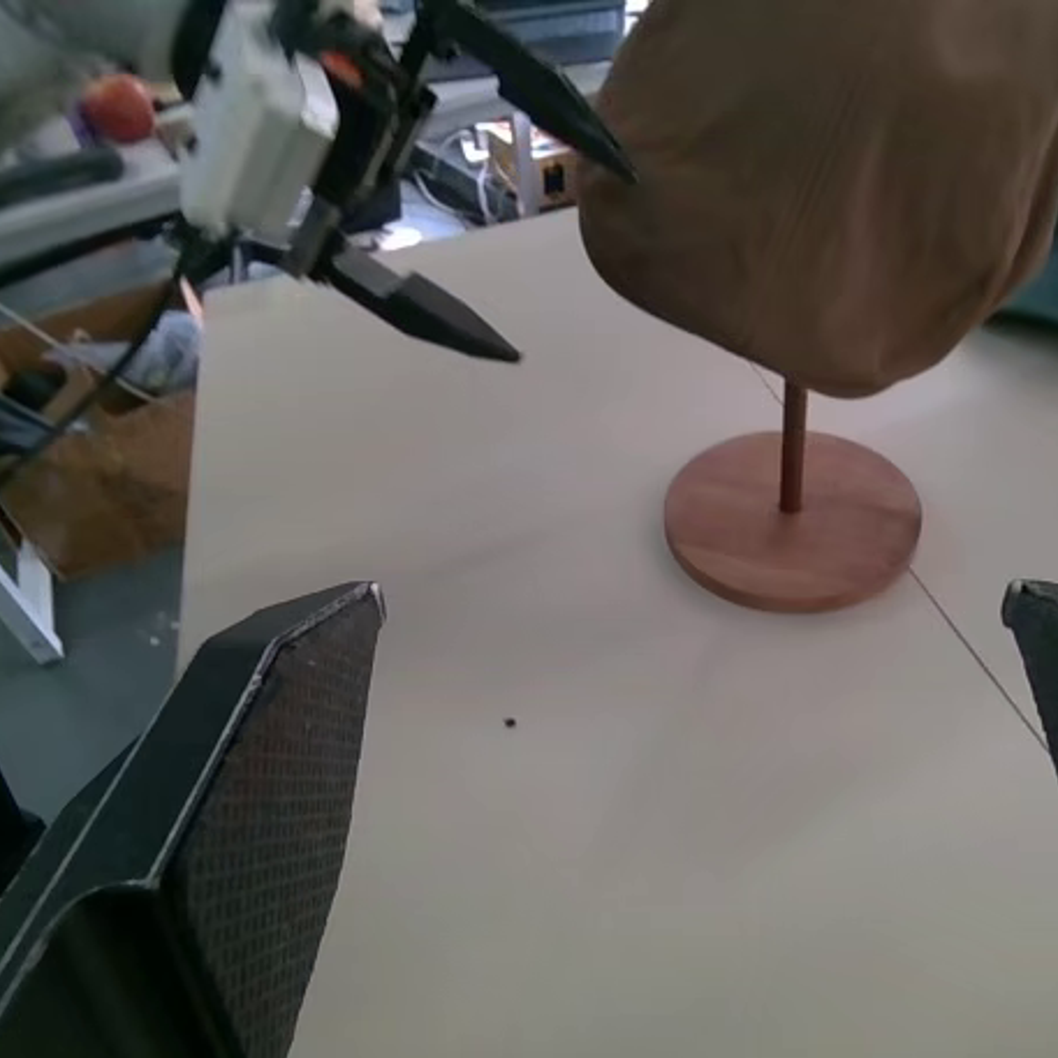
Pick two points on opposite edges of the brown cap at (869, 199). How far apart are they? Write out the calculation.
Actual size ≈ 18.1 cm
Edges: (582, 199), (1056, 199)
Size in pixels = 1056 - 582 = 474 px
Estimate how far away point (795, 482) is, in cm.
49.1
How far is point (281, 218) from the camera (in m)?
0.247
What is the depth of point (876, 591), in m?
0.465
